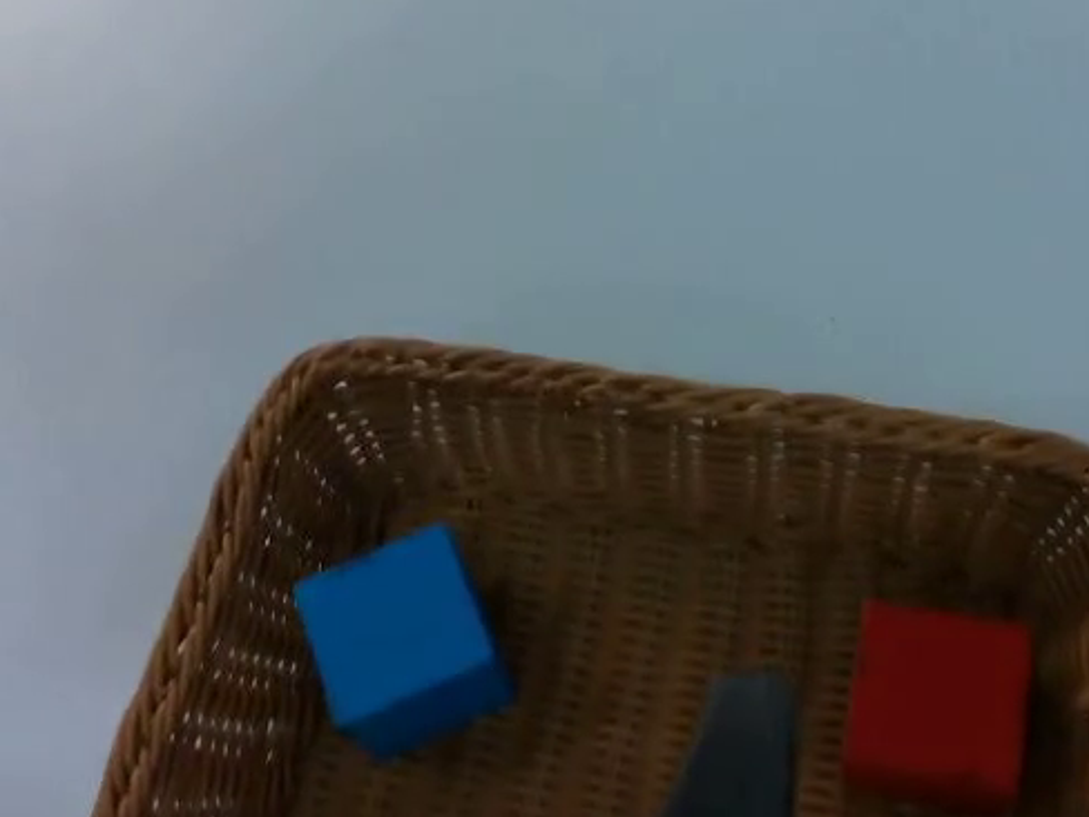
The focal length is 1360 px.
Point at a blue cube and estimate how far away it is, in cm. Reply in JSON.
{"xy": [405, 652], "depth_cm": 41.1}
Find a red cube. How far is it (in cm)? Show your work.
Pixel: (940, 681)
Opposite edges: (927, 799), (951, 615)
Span in the image = √((951 - 927)² + (799 - 615)²) = 186 px
Real span ≈ 5.4 cm
Depth = focal length · real span / span in the image = 1360 · 5.4 / 186 = 39.5 cm
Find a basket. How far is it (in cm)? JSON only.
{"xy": [668, 532], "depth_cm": 48.2}
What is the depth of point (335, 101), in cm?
58.5
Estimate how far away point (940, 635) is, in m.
0.40
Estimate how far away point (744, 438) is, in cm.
44.6
